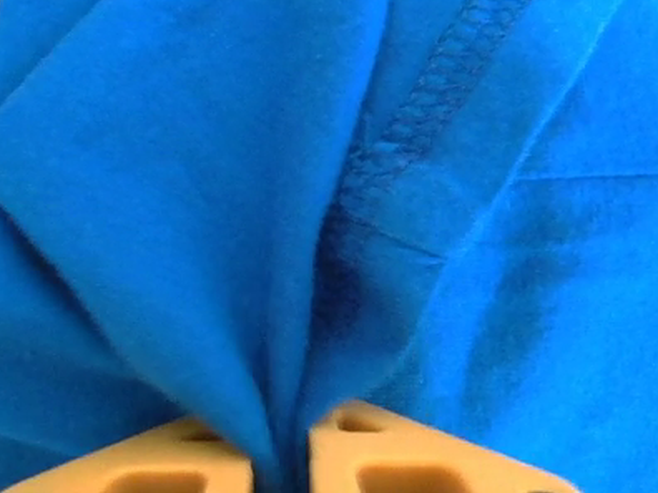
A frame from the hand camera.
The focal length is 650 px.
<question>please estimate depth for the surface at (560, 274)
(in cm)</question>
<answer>It's roughly 10.3 centimeters from the lens.</answer>
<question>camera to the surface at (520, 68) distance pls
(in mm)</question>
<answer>It's about 89 millimeters away.</answer>
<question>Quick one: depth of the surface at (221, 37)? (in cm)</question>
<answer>Close to 9.1 centimeters.</answer>
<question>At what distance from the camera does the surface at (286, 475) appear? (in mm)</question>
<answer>Maybe 79 millimeters.</answer>
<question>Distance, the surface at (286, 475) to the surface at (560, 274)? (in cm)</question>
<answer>Roughly 5.2 centimeters.</answer>
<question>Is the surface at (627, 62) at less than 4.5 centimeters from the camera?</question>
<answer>no</answer>
